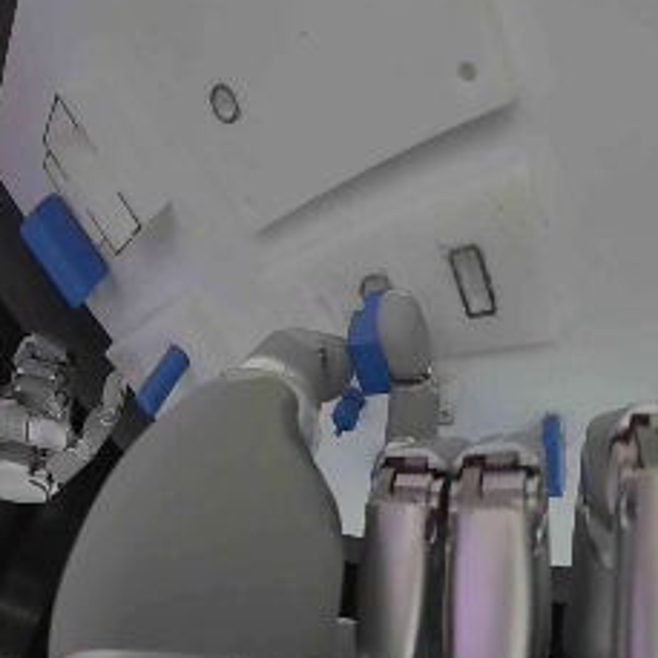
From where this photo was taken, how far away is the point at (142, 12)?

About 11.8 cm.

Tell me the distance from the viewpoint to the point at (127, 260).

About 22.4 cm.

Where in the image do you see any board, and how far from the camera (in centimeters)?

(343, 24), 9.6 cm

